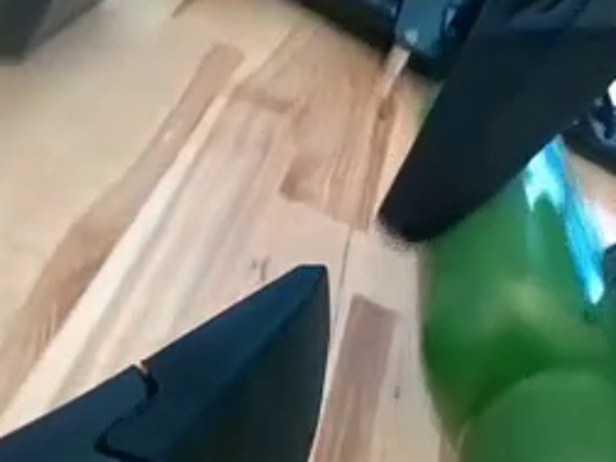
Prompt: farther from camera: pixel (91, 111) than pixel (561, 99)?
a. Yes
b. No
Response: a

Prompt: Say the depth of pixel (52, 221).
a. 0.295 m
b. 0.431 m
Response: a

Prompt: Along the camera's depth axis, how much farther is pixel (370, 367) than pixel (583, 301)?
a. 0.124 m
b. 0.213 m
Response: b

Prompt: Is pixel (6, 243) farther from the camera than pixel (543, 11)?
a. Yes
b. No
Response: a

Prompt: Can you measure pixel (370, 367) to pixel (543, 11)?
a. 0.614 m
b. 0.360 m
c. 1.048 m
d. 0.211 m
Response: d

